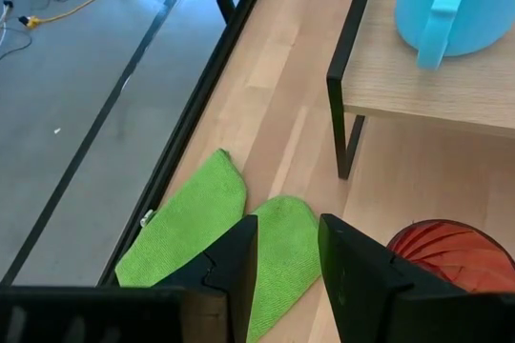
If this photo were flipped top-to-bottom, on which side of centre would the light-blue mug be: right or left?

right

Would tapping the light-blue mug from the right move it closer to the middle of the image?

yes

